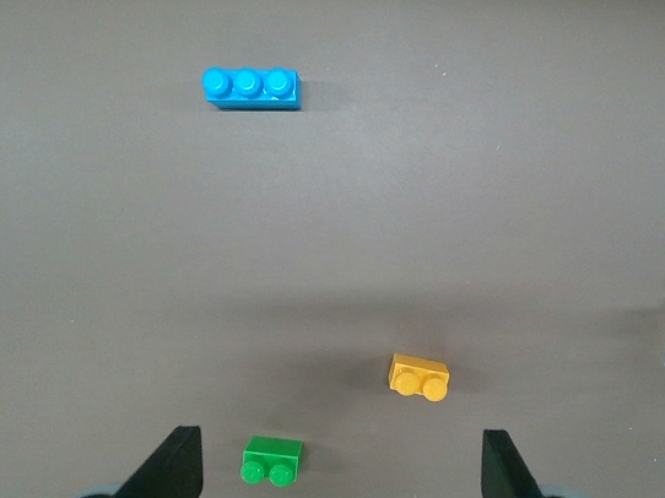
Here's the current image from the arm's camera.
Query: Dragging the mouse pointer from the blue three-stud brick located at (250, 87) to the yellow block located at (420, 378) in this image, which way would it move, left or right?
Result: Right.
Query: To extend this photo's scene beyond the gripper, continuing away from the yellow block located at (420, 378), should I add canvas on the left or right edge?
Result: Left.
